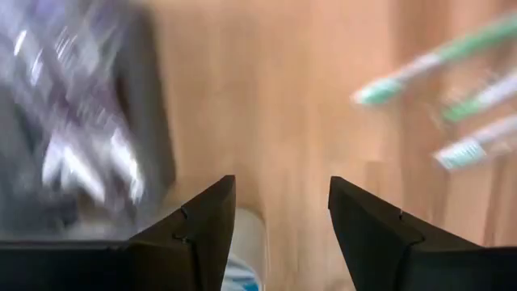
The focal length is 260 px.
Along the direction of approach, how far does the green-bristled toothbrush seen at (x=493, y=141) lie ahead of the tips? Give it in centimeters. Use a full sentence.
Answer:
The fingertips would come level with the green-bristled toothbrush seen at (x=493, y=141) after a forward move of 9.9cm.
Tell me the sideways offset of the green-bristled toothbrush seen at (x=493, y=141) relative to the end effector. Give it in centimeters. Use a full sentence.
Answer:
The horizontal offset in the image from the tool tip to the green-bristled toothbrush seen at (x=493, y=141) is 17.5cm to the right.
